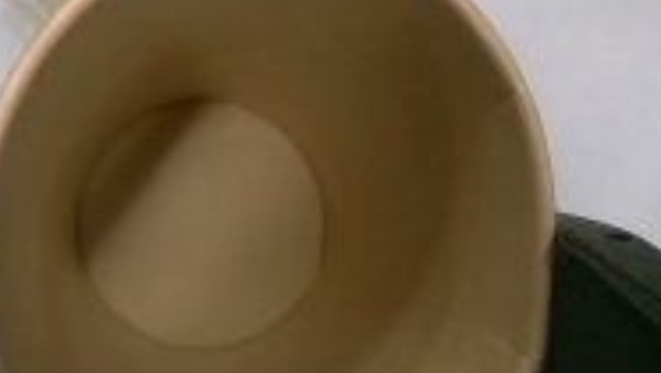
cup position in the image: (261, 229)
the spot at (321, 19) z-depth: 10 cm
